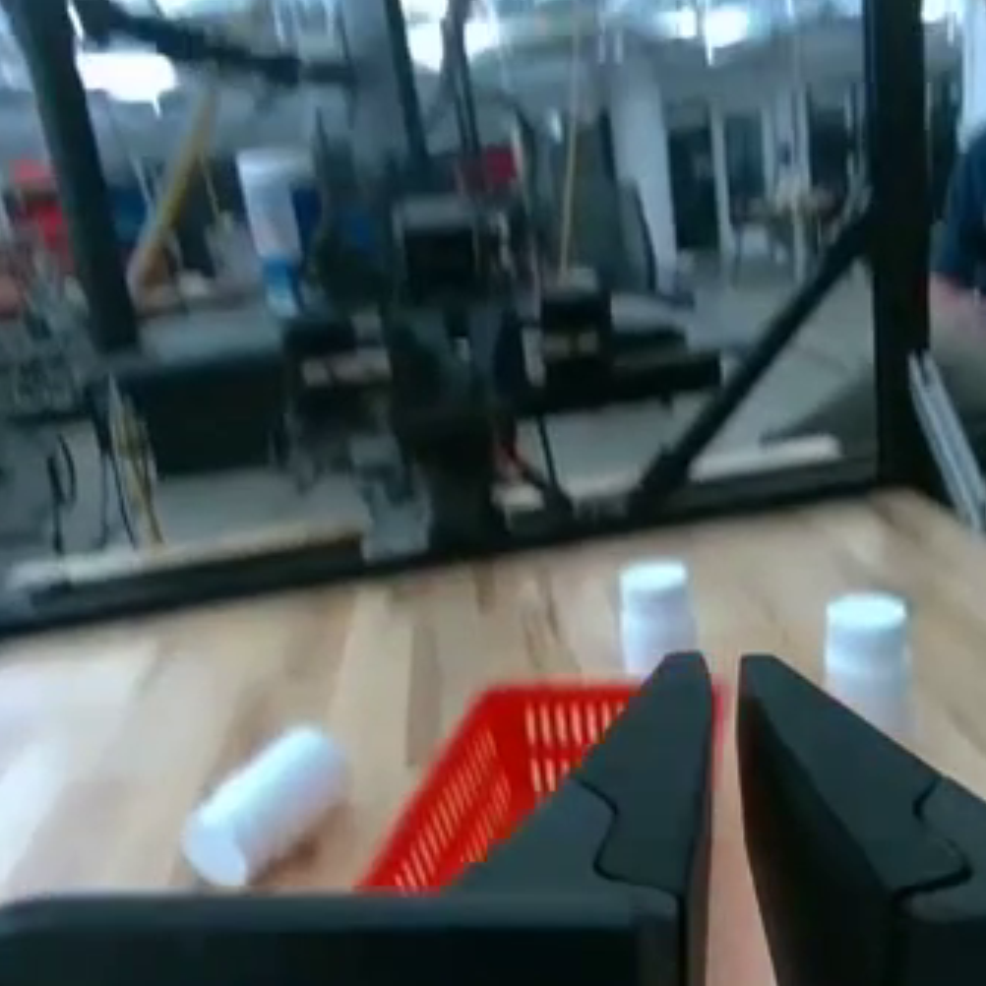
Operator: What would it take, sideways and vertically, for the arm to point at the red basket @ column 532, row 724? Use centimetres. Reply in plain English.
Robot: Translate 5.7 centimeters left and 17.1 centimeters down.
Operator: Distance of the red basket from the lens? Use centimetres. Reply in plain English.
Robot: The red basket sits about 42.4 centimeters away.
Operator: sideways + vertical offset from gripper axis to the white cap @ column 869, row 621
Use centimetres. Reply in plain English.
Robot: The gripper should go 9.5 centimeters right and 13.3 centimeters down.
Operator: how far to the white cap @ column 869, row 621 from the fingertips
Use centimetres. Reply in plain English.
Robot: approx 34.2 centimeters
